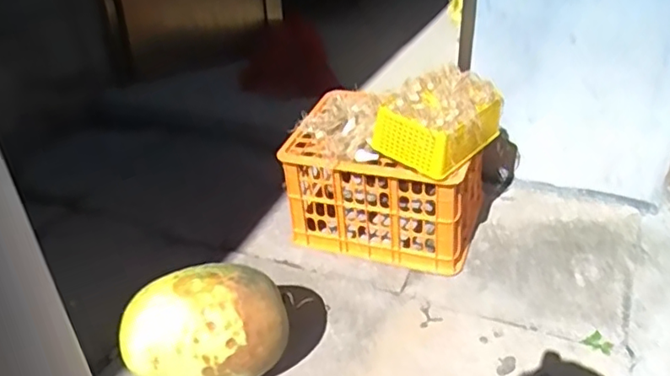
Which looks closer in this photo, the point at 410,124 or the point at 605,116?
the point at 410,124

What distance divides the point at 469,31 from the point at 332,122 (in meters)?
0.447

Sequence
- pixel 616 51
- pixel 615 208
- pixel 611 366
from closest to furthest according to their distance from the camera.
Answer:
pixel 611 366
pixel 616 51
pixel 615 208

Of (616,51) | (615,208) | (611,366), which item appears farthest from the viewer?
(615,208)

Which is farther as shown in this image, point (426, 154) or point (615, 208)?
point (615, 208)

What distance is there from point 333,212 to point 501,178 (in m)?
0.529

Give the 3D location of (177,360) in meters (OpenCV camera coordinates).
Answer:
(-0.285, 0.312, 1.089)

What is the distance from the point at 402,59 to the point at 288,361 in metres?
1.658

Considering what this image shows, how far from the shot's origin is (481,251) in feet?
5.001

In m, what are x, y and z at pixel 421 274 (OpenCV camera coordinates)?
(0.211, 0.211, 1.464)

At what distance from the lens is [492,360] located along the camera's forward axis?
4.072ft

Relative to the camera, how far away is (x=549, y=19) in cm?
146.5

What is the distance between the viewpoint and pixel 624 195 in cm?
160.7

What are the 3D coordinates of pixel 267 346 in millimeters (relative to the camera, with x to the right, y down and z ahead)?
(-127, 295, 1123)

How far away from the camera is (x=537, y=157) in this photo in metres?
1.675

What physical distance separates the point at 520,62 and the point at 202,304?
1011 millimetres

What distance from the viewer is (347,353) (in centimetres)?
127.9

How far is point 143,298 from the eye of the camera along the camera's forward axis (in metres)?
1.138

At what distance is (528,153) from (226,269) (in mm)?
946

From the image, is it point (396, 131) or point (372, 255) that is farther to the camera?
point (372, 255)

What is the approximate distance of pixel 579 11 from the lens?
1.428m

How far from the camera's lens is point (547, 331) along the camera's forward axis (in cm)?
131.1

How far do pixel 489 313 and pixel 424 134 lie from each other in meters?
0.436
